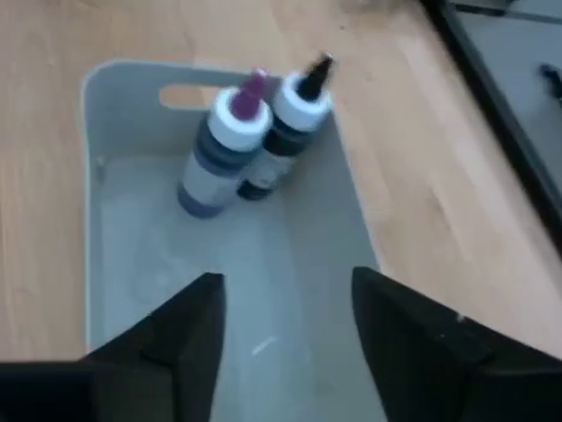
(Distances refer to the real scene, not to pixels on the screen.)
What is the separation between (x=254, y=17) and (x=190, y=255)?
0.239 m

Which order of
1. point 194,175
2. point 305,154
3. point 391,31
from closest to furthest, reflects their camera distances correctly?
point 194,175 < point 305,154 < point 391,31

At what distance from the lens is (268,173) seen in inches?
9.34

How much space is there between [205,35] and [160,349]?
0.323m

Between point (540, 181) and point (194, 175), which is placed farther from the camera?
point (540, 181)

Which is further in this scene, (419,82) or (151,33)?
(419,82)

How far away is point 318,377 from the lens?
0.242 m

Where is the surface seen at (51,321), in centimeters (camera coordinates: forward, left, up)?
(20.4, 12.4, -6.0)

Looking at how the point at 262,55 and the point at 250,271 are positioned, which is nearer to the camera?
the point at 250,271

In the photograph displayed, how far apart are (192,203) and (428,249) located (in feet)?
0.617

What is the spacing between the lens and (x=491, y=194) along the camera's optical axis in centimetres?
37.5

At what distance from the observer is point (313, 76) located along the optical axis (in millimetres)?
191

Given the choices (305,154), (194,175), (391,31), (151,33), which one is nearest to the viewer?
(194,175)

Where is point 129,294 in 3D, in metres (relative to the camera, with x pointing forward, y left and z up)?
(0.222, 0.088, -0.048)

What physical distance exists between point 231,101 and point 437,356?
147mm

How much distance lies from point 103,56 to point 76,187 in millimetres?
110

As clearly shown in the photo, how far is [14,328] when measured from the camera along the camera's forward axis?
0.196m

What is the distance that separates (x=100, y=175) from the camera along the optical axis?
0.235 m

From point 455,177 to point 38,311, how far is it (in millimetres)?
342

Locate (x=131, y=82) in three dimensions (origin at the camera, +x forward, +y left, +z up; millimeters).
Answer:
(197, 77, 66)

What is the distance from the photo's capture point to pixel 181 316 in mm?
74

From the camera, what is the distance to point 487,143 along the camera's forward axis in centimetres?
40.9

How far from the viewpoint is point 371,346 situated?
0.095 metres
